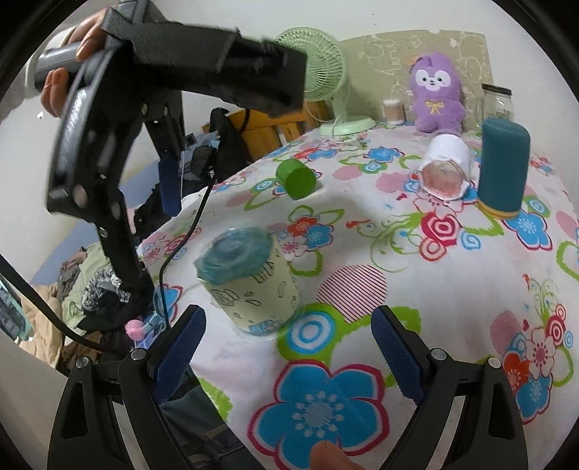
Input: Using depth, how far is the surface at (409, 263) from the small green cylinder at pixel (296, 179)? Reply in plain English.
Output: It's about 19.4 cm.
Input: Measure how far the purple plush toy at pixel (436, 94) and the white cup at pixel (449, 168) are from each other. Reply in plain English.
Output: roughly 32.3 cm
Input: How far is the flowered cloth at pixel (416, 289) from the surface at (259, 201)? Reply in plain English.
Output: Around 27.7 cm, point to point.
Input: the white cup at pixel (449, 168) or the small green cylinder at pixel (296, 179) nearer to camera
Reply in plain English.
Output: I'd say the white cup.
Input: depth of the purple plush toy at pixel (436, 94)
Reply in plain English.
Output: 32.5 cm or so.
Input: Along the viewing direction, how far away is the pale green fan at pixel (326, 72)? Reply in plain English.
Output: The depth is 39.8 cm.
